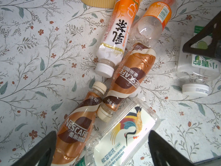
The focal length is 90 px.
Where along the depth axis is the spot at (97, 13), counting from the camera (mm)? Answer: 265 mm
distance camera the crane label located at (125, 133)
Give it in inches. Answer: 6.2 in
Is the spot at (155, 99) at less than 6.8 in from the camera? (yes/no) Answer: no
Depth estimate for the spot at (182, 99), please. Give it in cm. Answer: 23.7 cm
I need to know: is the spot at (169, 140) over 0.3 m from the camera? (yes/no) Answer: no
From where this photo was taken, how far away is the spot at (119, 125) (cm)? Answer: 16.3 cm
